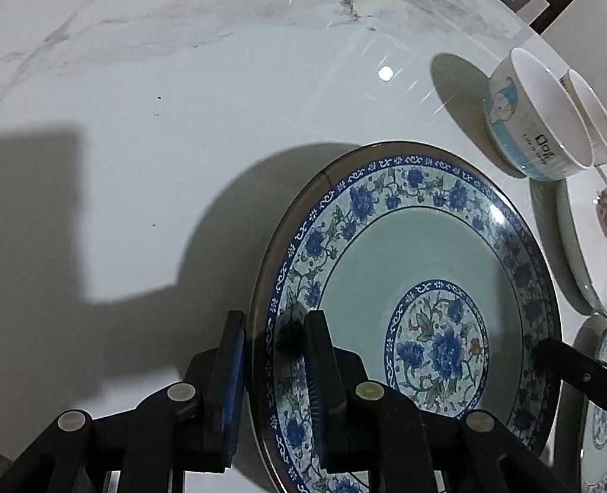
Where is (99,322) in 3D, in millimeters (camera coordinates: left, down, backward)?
(82, 32, -129)

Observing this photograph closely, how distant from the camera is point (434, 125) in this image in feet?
0.793

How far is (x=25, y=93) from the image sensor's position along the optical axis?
13.8 cm

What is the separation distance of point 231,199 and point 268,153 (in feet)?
0.111

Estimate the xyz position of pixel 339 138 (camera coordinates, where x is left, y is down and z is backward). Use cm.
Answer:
(-2.1, -6.2, -20.3)

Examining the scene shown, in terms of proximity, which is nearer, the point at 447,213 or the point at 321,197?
the point at 321,197

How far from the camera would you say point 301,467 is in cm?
11.1

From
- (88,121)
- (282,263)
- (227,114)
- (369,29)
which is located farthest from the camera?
(369,29)

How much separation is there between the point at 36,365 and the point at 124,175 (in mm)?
94

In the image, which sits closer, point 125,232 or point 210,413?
point 210,413

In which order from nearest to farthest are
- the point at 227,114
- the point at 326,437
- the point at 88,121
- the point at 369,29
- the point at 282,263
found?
the point at 326,437
the point at 282,263
the point at 88,121
the point at 227,114
the point at 369,29

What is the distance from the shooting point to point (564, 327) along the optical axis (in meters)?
0.244

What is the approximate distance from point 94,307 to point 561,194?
34.0cm

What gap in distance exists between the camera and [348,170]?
5.91 inches

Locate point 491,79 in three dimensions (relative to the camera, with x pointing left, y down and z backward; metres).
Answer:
(-0.152, -0.130, -0.241)

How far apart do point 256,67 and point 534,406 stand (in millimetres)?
260

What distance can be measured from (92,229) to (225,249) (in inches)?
2.38

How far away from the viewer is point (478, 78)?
0.298m

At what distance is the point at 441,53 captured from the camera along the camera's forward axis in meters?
0.284

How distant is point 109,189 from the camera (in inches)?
5.74

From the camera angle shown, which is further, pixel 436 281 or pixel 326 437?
pixel 436 281

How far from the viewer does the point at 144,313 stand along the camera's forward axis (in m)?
0.138

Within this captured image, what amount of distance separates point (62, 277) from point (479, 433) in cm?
15.5
